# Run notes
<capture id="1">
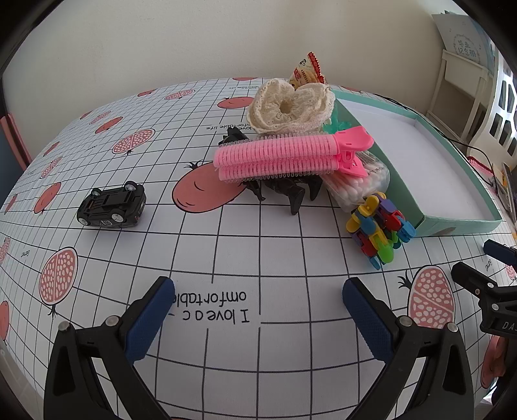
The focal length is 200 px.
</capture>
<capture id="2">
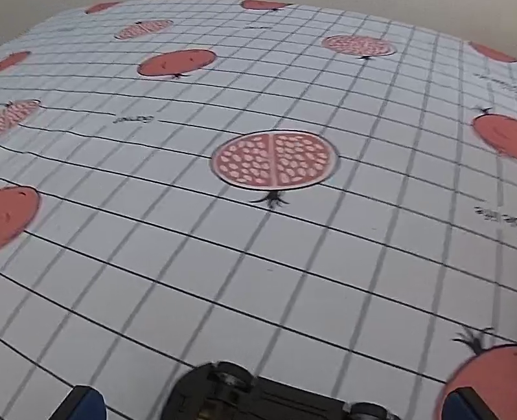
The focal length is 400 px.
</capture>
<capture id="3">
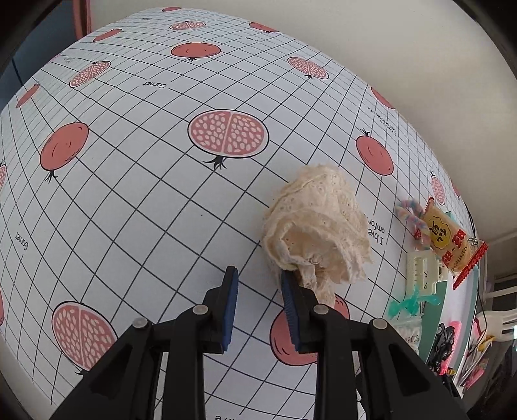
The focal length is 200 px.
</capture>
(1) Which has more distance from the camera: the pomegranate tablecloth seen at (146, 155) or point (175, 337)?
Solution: I think the pomegranate tablecloth seen at (146, 155).
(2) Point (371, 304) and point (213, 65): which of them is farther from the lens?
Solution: Farther: point (213, 65)
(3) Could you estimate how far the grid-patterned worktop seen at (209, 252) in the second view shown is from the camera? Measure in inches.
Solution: I'd say 6.4in.
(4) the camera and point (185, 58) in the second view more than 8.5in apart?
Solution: Yes
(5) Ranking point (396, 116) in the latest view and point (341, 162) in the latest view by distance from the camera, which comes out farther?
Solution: Looks like point (396, 116) in the latest view.
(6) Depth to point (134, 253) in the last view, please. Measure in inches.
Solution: 4.5in, roughly.
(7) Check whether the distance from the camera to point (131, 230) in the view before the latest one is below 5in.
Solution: No
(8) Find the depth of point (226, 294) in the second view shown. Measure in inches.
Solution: 5.8in.
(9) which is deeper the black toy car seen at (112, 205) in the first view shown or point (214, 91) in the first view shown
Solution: It would be point (214, 91) in the first view shown.
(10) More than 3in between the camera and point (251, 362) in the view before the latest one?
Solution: Yes
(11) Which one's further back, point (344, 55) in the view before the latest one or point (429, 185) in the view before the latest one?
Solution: Point (344, 55) in the view before the latest one is the more distant one.
